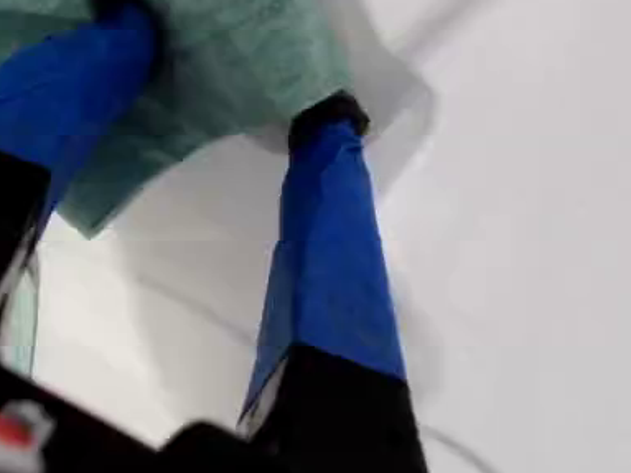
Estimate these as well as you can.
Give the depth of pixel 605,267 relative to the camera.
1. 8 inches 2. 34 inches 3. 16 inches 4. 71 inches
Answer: 1
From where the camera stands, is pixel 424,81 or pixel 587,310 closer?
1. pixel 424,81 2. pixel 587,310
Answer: 1
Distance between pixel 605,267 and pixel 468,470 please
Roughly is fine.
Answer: 4 inches
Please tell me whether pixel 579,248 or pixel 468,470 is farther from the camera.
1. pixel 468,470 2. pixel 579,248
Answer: 1
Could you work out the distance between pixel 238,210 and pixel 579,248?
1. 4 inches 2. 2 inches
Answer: 1
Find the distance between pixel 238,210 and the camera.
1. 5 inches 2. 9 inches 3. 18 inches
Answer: 2
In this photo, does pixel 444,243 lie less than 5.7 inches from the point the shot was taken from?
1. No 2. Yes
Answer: 1
